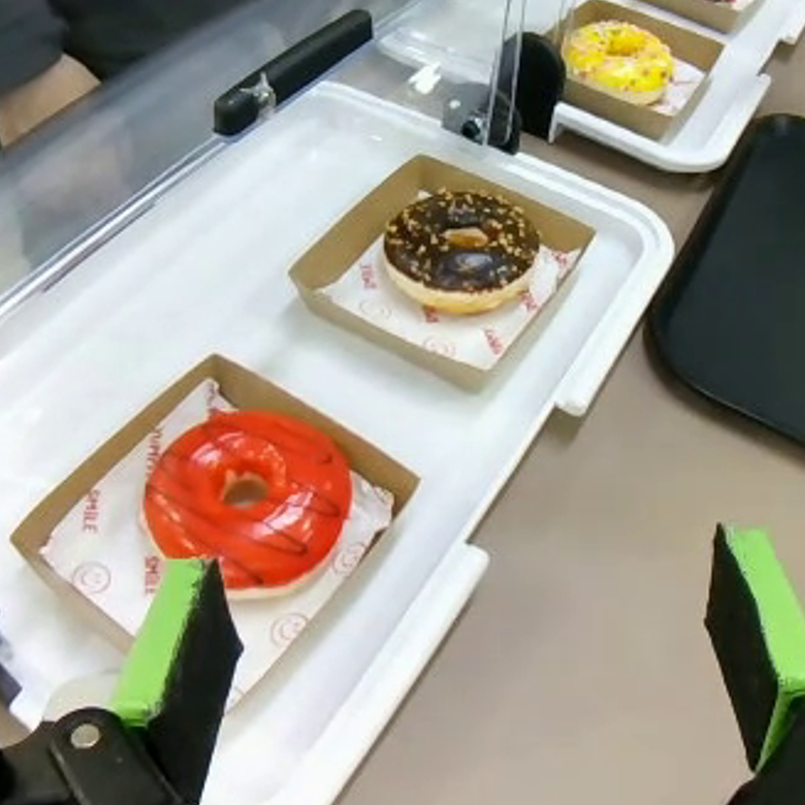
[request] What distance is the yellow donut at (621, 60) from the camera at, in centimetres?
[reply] 69.3 cm
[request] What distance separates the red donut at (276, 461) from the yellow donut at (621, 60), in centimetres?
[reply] 45.7 cm
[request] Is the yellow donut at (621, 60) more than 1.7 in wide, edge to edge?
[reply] yes
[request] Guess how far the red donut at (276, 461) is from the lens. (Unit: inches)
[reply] 15.7 in
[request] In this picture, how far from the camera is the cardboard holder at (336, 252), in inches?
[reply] 20.6 in
